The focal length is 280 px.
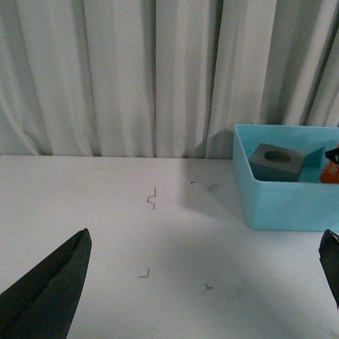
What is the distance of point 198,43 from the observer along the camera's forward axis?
0.541 metres

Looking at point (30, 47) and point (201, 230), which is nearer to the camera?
point (201, 230)

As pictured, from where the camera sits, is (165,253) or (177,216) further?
(177,216)

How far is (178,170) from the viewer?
643 mm

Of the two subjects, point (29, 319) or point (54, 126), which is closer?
point (29, 319)

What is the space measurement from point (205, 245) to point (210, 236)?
0.077 feet

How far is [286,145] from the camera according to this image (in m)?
0.629

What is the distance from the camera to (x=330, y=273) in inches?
3.63

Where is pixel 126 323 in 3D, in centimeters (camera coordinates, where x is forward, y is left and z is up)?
(33.8, 5.3, -18.7)

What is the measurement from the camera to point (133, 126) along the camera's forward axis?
0.652 metres

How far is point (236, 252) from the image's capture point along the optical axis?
436mm

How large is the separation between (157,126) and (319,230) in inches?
15.23

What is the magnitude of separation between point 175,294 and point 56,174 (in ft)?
1.292

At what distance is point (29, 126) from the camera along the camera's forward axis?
0.659 meters

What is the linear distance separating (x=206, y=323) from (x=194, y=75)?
44.6 cm

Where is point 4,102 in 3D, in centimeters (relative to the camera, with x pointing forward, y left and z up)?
(60.8, 35.5, 14.3)

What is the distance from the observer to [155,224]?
0.493 metres
